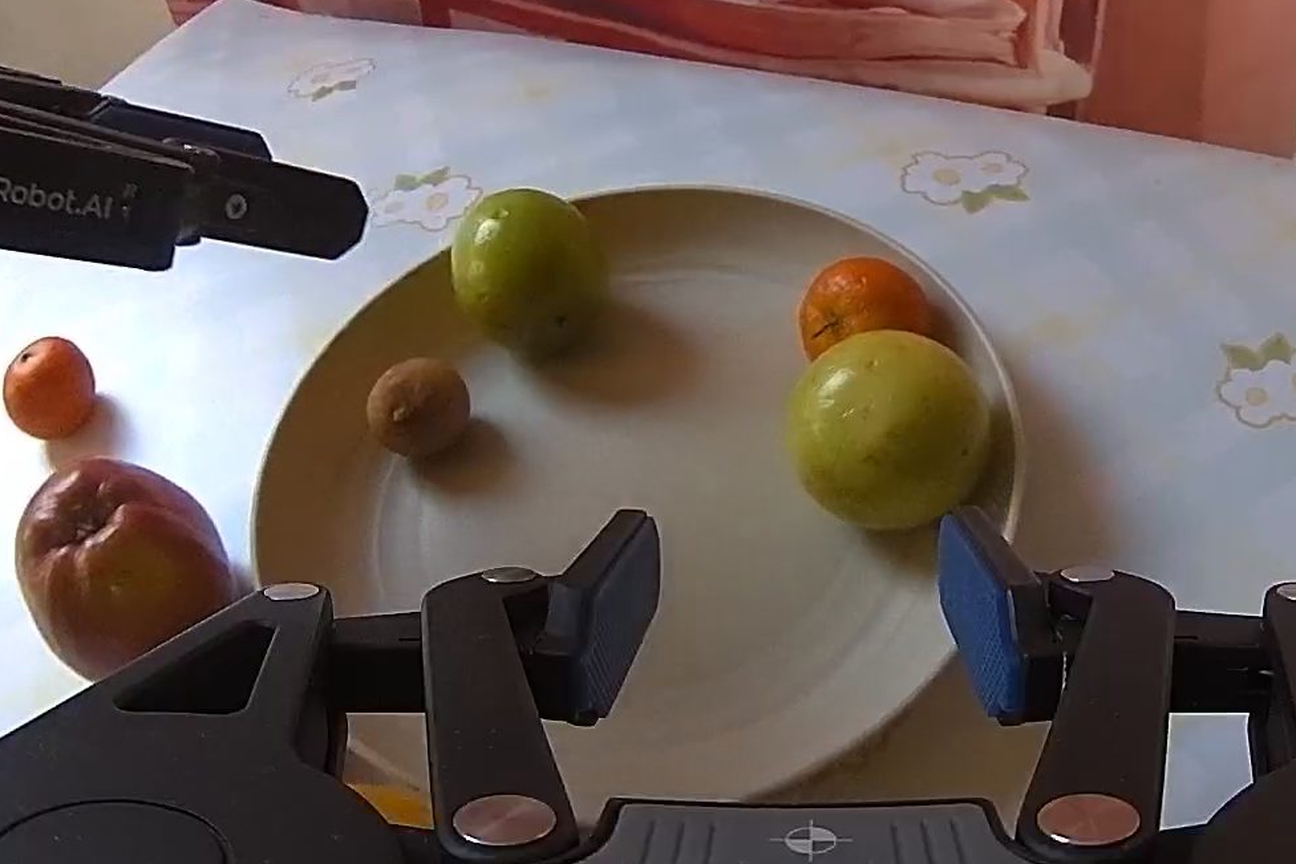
Query: If the image were displayed upside down on a monitor, which of the red apple or the yellow-green round fruit at (885,421) would a viewer see further down the screen?
Result: The yellow-green round fruit.
Query: If you read the image row by row starting at the top edge, which of the red apple or the small brown fruit at (420,402) comes up first?
Result: The small brown fruit.
Query: If someone pokes the right side of the red apple from the camera's perspective, does it slide closer or farther with respect to the small brown fruit at (420,402)?
Result: Farther.
Query: If x were measured rightward from the left edge, which of the red apple and the image centre would have the higher x, the object or the centre?
Result: The centre.
Query: Would pulling the yellow-green round fruit at (885,421) toward the small brown fruit at (420,402) mean dragging it to the right in the image?
Result: No.
